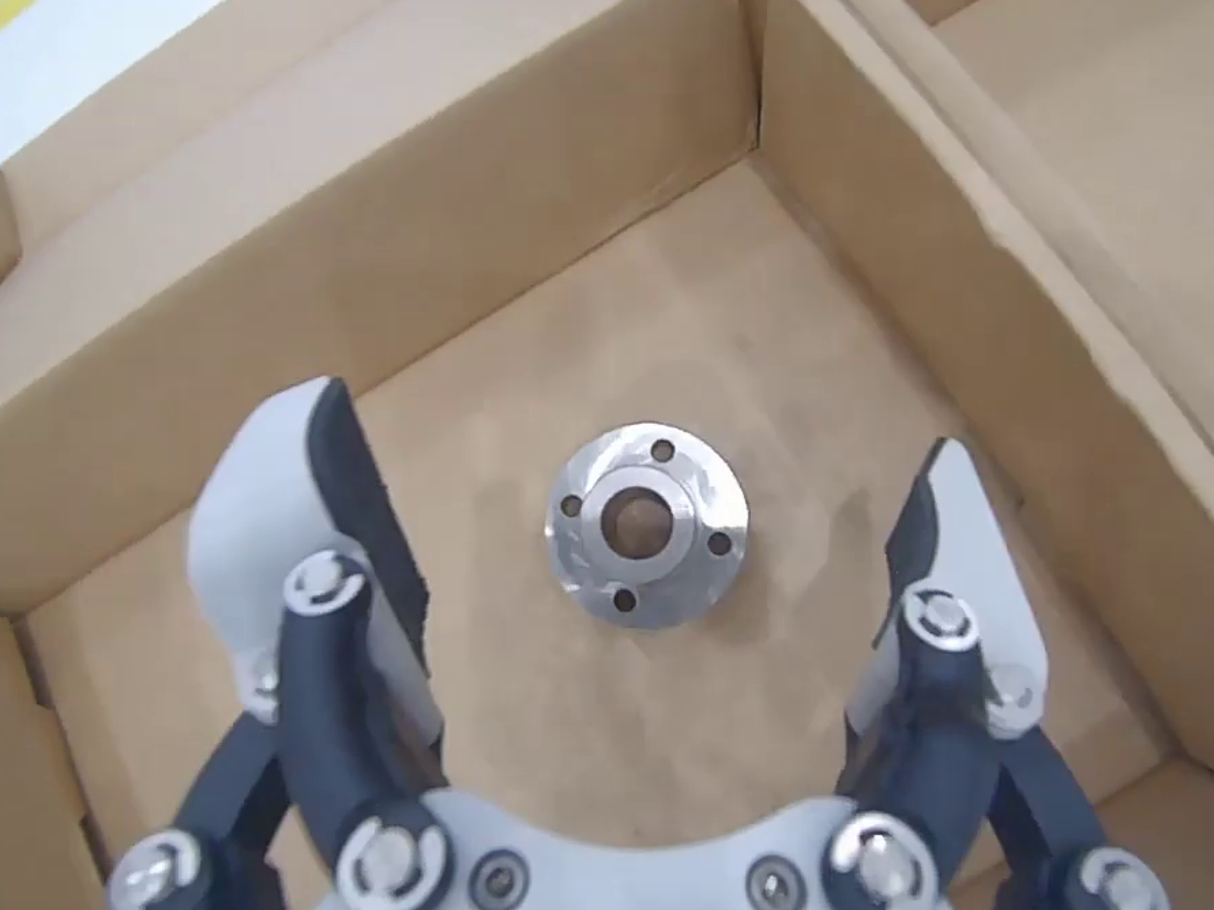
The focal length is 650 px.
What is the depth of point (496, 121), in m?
0.16
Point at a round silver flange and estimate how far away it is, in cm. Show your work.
Position in the image: (646, 523)
Edge pixels: (574, 455), (718, 600)
Span in the image = √((718 - 574)² + (600 - 455)²) = 204 px
True span ≈ 5.6 cm
Depth = focal length · true span / span in the image = 650 · 5.6 / 204 = 17.8 cm
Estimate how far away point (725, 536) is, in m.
0.18
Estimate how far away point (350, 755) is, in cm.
6.5
